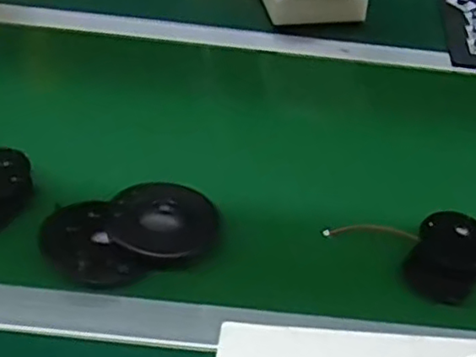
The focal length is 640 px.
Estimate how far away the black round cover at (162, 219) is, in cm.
57.1
